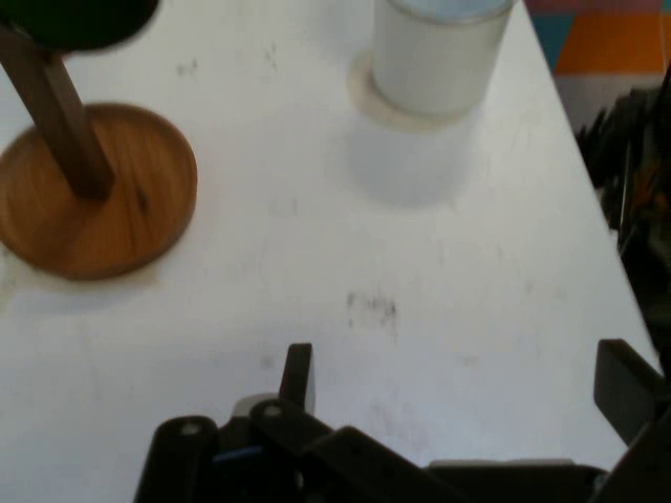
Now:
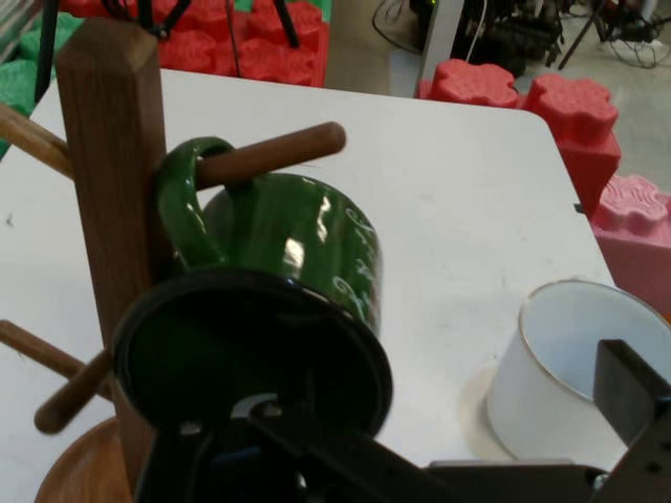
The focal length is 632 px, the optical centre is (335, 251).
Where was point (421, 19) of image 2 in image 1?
out of view
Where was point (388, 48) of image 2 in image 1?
out of view
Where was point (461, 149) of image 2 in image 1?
out of view
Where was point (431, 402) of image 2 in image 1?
[324, 80]
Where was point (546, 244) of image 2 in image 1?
out of view
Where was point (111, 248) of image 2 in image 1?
out of view
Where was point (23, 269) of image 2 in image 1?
out of view
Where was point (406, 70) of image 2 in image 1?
out of view
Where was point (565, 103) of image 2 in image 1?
out of view
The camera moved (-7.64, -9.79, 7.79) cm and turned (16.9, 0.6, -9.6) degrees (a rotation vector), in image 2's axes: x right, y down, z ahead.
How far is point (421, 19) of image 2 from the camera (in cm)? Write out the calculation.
Same point in image 1: out of view, so can't triangulate
Estimated depth ≈ 212.8 cm
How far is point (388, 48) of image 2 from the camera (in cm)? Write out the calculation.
Same point in image 1: out of view, so can't triangulate
Estimated depth ≈ 215.6 cm
